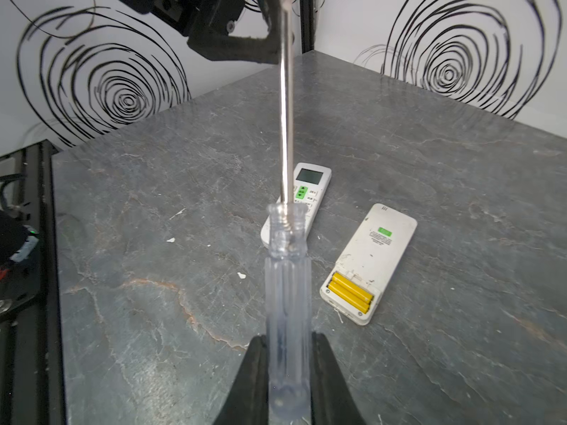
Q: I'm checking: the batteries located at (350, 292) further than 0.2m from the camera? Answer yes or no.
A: yes
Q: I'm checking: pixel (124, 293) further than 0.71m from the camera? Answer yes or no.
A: no
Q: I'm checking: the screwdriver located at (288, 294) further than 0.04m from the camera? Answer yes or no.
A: yes
